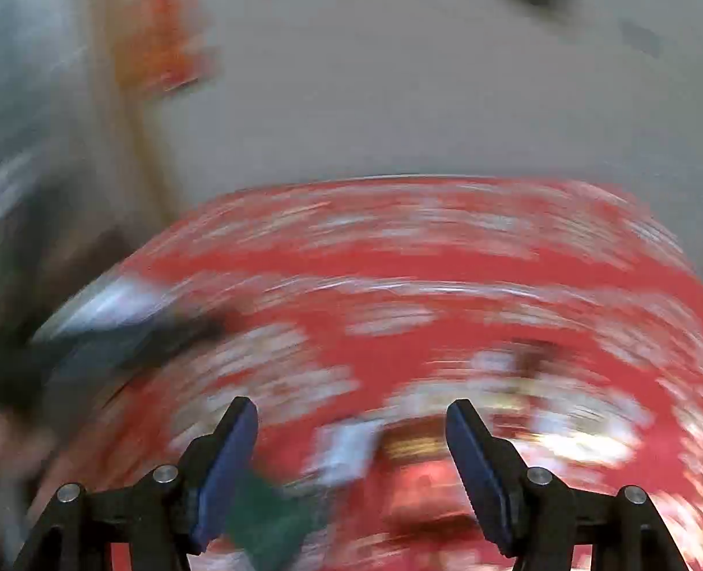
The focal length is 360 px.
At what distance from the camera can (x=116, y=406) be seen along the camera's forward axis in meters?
0.26

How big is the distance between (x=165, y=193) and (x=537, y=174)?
2.761ft

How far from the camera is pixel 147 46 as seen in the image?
0.60 m

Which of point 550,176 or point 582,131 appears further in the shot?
point 550,176

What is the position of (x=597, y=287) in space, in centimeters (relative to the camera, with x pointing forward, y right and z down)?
(27.4, 23.0, -0.4)

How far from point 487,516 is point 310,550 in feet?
0.42

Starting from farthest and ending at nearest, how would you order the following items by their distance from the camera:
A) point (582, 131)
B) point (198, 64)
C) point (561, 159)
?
point (198, 64) > point (561, 159) > point (582, 131)

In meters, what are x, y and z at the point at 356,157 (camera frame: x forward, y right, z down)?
(0.628, 0.009, -0.237)

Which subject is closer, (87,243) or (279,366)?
(279,366)

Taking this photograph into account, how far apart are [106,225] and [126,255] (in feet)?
0.32

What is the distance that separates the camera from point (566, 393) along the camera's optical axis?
0.20m

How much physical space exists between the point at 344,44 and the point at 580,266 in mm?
506

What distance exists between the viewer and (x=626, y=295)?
10.11 inches

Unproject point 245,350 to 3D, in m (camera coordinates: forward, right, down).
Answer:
(0.297, -0.093, 0.056)

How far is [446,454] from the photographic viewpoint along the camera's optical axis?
184mm

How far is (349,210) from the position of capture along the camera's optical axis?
0.52 m

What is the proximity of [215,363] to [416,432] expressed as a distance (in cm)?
18.2

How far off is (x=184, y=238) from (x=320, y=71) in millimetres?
386

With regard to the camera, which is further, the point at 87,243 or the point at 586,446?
the point at 87,243

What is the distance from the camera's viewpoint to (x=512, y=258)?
0.34 m

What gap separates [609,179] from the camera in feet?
1.53

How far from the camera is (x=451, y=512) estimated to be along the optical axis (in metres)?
0.15

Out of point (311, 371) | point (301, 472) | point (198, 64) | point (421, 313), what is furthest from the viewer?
point (198, 64)
